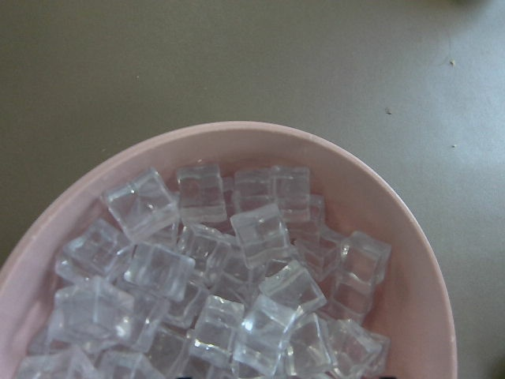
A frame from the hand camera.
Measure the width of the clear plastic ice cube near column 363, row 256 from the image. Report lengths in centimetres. 2.5
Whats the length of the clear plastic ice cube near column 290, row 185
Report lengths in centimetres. 2.9
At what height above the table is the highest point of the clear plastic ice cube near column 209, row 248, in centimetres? 6.3
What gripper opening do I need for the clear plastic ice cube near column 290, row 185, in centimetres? 1.8
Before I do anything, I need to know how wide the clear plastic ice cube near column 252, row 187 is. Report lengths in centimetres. 2.0
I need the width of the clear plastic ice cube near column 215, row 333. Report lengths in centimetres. 2.1
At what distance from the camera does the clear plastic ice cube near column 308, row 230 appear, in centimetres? 19.8
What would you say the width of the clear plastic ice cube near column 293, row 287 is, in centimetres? 2.1
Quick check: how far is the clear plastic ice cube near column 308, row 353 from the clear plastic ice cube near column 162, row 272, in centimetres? 8.3
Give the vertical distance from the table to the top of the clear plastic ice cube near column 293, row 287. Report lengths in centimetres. 7.2
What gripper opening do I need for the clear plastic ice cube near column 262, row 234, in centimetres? 2.4
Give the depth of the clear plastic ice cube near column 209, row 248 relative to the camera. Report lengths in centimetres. 17.9
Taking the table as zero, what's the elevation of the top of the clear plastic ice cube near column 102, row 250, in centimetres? 7.3
